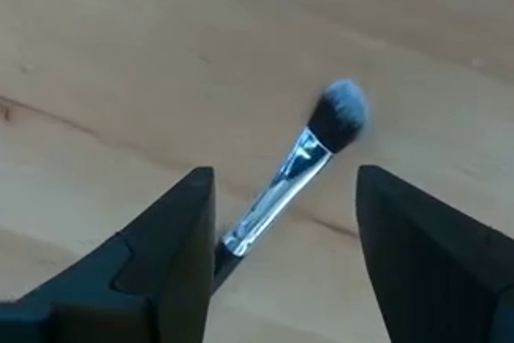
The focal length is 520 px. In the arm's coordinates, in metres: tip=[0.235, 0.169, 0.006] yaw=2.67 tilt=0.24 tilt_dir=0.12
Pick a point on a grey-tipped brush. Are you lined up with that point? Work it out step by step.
Grey-tipped brush: pixel (301, 166)
Spot straight below the gripper: (304, 149)
Gap right in the image ≈ -0.001 m
Gap up in the image ≈ -0.005 m
Image right, in the arm's axes = (cos(yaw), sin(yaw)) = (cos(2.67), sin(2.67)) = (-0.891, 0.454)
Image up, in the arm's axes = (-sin(yaw), cos(yaw)) = (-0.454, -0.891)
Move = gap right × image right + gap up × image up = -0.001 × (-0.891, 0.454) + (-0.005) × (-0.454, -0.891) = (0.003, 0.004) m
Goal = tip + move = (0.235, 0.169) + (0.003, 0.004) = (0.238, 0.173) m
Length of the move = √(0.003² + 0.004²) = 0.005 m
Lined up (within 0.02 m)? 0.005 < 0.02, so yes
